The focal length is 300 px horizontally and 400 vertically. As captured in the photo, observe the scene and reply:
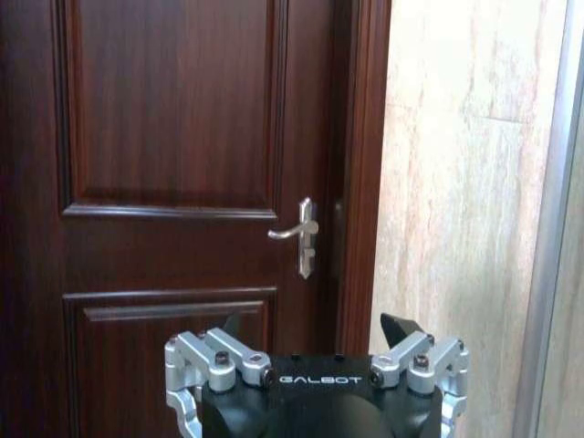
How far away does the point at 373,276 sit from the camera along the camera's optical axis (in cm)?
64.5

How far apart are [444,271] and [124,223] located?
721 mm

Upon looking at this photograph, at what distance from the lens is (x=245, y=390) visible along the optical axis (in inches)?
5.38

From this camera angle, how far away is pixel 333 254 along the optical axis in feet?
2.237

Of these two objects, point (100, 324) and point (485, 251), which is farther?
point (485, 251)

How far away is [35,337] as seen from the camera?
59.1 centimetres

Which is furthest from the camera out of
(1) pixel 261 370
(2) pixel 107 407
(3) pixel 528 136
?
(3) pixel 528 136

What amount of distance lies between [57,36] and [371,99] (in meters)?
0.597

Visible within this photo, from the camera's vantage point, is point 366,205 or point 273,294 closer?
point 366,205

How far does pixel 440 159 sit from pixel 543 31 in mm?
344

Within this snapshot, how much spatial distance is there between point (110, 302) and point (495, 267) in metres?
0.891

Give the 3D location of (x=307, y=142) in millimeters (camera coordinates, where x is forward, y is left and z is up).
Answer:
(695, -23, 137)

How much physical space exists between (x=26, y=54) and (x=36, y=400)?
1.654 ft

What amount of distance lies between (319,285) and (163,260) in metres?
0.358

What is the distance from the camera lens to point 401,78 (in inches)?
25.34

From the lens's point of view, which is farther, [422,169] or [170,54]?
[422,169]

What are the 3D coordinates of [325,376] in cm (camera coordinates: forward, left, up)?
(14.2, -1.3, -5.5)

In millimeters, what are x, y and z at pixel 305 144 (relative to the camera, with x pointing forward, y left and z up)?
(694, -19, 133)

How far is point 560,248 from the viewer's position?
0.779 meters

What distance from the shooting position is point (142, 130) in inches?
23.77

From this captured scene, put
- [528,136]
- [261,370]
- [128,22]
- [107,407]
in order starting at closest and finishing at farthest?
[261,370], [128,22], [107,407], [528,136]

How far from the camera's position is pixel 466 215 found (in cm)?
71.4

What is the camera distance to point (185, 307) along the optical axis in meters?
0.667
